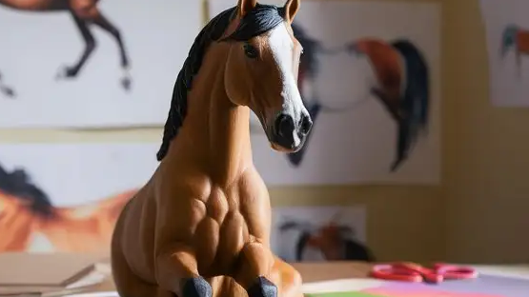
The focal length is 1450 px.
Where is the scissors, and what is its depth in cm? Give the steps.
Location: (421, 272)
Opposite edges: (371, 271), (478, 274)
Size in pixels = √((478 − 371)² + (274 − 271)²) = 107 px
Actual size ≈ 10.5 cm
Distance = focal length × actual size ÷ size in pixels = 1450 × 10.5 ÷ 107 = 142.3 cm
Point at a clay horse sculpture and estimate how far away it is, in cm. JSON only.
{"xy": [218, 206], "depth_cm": 105.8}
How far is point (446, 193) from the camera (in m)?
1.884
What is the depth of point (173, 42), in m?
1.734
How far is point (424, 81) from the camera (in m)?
1.864
